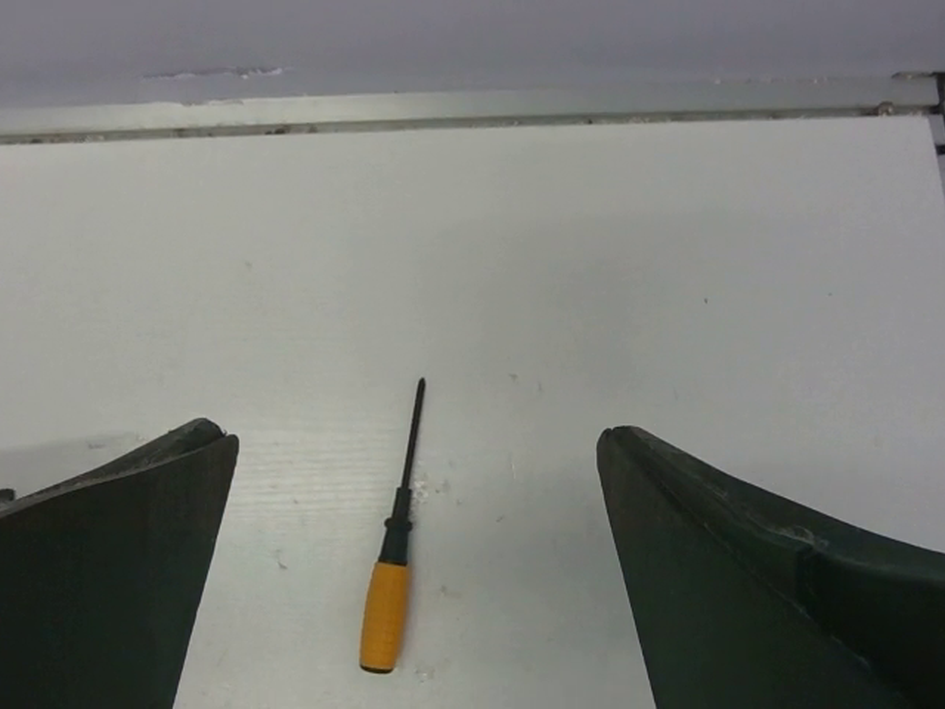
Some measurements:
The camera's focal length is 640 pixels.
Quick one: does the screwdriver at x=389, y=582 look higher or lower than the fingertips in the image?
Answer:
lower
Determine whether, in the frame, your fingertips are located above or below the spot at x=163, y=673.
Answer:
above
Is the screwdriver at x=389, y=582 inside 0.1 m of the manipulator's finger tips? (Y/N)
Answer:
N
